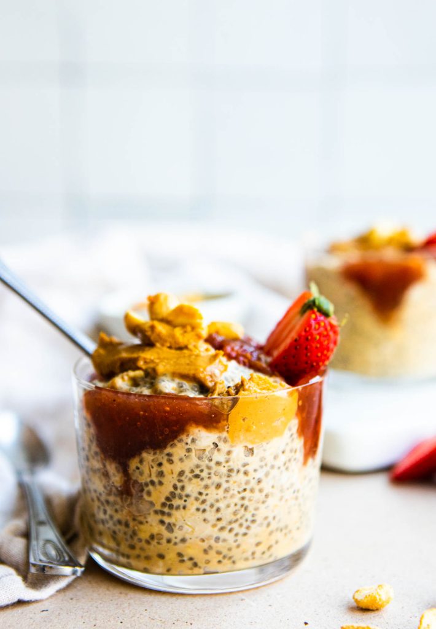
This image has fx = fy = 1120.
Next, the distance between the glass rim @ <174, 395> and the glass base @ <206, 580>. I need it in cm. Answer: 6.4 cm
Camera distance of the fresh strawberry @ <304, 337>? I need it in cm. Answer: 38.3 cm
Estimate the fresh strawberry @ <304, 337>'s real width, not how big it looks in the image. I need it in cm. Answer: 2.2 cm
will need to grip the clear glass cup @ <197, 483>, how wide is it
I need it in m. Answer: 0.077 m
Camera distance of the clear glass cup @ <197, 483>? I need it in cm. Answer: 36.2 cm
